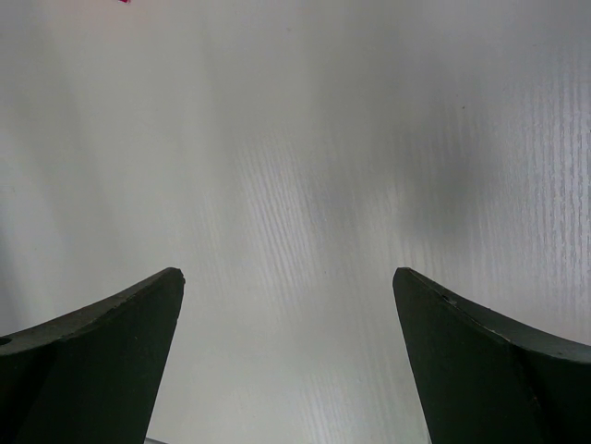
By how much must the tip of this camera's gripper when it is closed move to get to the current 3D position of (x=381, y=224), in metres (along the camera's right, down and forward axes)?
(0.052, -0.021, 0.055)

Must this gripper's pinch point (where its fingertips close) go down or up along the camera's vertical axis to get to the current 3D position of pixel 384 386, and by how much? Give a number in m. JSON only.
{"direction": "down", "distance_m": 0.083}

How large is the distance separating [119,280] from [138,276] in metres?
0.027

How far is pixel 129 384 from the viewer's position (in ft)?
0.342

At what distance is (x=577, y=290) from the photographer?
0.171 meters

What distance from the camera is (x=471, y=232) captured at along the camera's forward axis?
185mm

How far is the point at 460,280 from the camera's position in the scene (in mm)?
193

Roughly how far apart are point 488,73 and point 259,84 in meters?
0.122

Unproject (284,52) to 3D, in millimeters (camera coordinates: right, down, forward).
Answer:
(-6, -97, 203)

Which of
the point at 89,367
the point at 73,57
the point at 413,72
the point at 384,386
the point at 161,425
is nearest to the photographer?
the point at 89,367

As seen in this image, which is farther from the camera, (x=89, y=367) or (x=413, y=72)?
(x=413, y=72)

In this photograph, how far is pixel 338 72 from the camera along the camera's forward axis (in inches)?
7.59

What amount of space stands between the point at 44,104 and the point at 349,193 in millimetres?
277

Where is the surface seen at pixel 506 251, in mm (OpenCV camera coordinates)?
(106, 13, 180)

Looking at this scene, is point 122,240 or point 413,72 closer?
point 413,72

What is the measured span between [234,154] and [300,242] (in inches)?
2.83

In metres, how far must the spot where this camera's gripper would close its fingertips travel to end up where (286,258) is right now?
0.090

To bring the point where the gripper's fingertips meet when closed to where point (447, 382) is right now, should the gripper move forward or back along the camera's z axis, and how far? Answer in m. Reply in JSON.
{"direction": "back", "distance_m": 0.052}

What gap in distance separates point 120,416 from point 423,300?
0.095 meters

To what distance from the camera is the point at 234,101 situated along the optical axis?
0.738ft

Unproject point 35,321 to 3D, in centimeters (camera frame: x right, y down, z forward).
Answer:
(-30.0, 11.1, 41.2)

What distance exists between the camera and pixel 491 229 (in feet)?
0.591

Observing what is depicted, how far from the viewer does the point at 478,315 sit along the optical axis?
91 mm

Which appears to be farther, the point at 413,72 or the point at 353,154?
the point at 353,154

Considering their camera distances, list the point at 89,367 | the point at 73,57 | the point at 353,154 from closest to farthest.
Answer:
the point at 89,367 < the point at 353,154 < the point at 73,57

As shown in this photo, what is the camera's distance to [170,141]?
0.839ft

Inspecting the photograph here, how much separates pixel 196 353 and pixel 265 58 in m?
0.235
